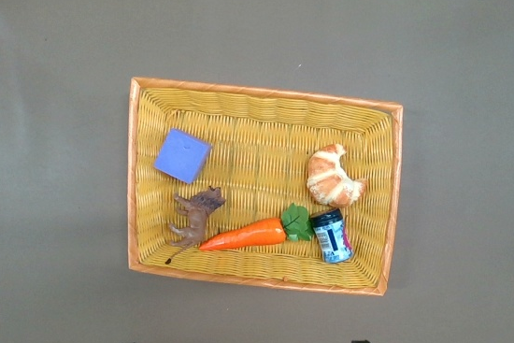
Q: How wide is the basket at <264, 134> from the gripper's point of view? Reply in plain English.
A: The true width of the basket at <264, 134> is 394 mm.
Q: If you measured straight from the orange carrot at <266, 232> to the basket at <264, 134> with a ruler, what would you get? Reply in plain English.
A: Measured in 3D, the distance from the orange carrot at <266, 232> to the basket at <264, 134> is 157 mm.
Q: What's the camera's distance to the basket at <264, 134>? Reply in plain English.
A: From the lens, the basket at <264, 134> is about 580 mm away.
